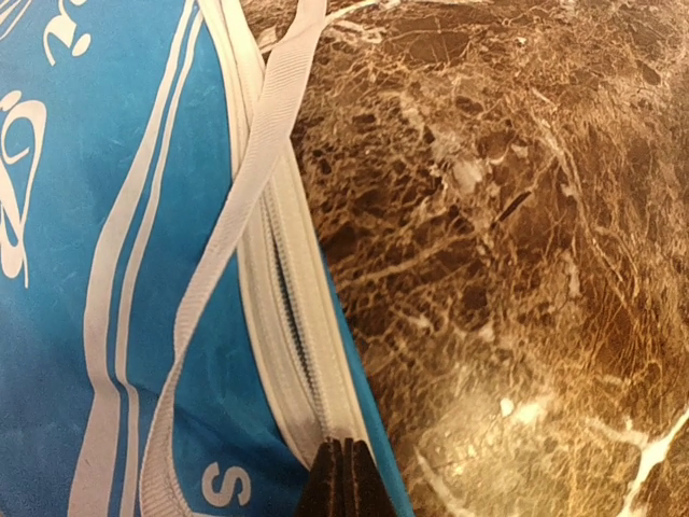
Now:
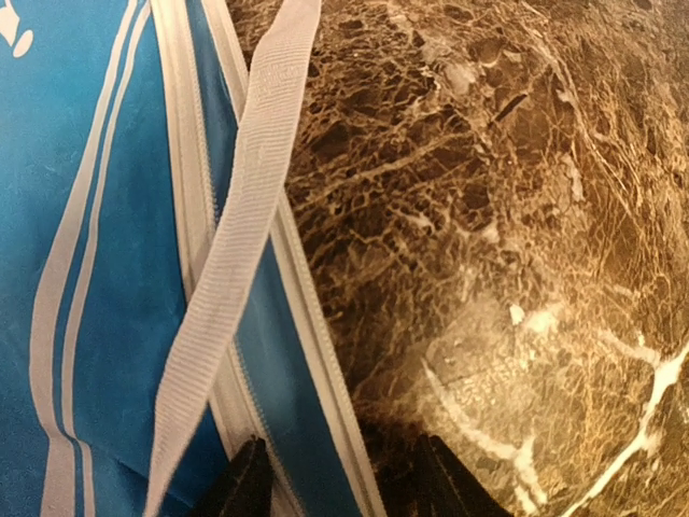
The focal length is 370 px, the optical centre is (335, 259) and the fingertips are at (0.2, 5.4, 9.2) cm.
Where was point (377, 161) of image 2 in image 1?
[383, 263]
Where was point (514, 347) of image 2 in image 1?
[502, 436]
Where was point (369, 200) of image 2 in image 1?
[373, 302]
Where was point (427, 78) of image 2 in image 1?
[435, 177]
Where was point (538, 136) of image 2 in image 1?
[539, 234]
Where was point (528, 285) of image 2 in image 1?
[519, 380]
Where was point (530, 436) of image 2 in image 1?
[513, 514]
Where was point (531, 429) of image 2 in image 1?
[515, 508]
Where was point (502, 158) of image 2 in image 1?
[502, 259]
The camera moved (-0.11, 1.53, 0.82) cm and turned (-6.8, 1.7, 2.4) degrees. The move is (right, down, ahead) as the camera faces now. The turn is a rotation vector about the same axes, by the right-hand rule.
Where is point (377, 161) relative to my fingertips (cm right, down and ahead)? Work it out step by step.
Same point in image 1: (383, 263)
Lens distortion: small
With the camera's turn undone = (383, 263) rotated by (6.8, -1.7, -2.4) degrees = (371, 217)
Disparity in y = 217 − 161 = 56 px
Pixels from centre = 217 − 259 = -42 px
Depth = (focal length × move down − pixels from centre × move ahead) / disparity = (370 × 1.53 − (-42) × 0.82) / 56 = (566.1 − (-34.44)) / 56 = 600.54 / 56 = 10.7 cm
Right of the camera = (x − centre x) × depth / focal length = (377 − 335) × 10.7 / 370 = 1.2 cm
Down from the camera = (y − centre y) × depth / focal length = (161 − 259) × 10.7 / 370 = -2.8 cm
Offset = (right, down, depth) − fingertips = (1.2, -2.8, 10.7) − (0.2, 5.4, 9.2) = (1.0, -8.2, 1.5) cm
Between the fingers? no
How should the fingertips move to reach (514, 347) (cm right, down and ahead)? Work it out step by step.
Same point in image 1: (502, 436)
Lens distortion: too large to triangulate
Estimated depth ≈ 9.7 cm
Right of the camera ≈ 5.2 cm
Down from the camera ≈ 2.6 cm
Offset = (right, down, depth) − fingertips = (5.2, 2.6, 9.7) − (0.2, 5.4, 9.2) = (5.0, -2.8, 0.5) cm
Between the fingers? no
